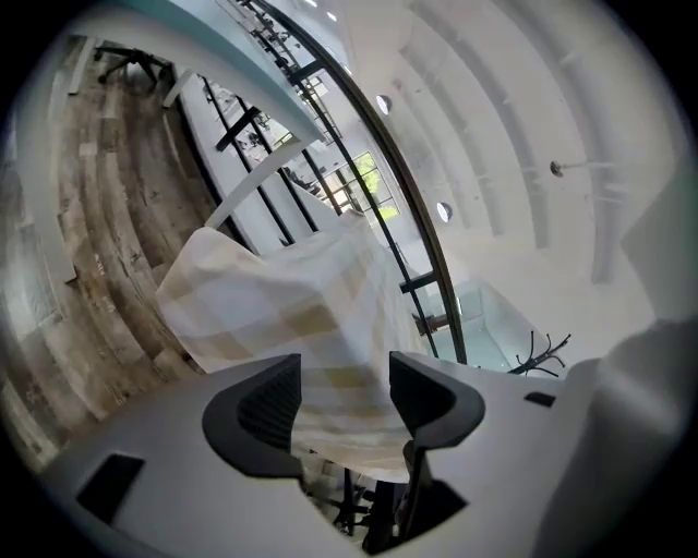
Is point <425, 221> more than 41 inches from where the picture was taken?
No.

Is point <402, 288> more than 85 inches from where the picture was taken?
No.

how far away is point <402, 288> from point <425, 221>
Just about 0.412 metres.

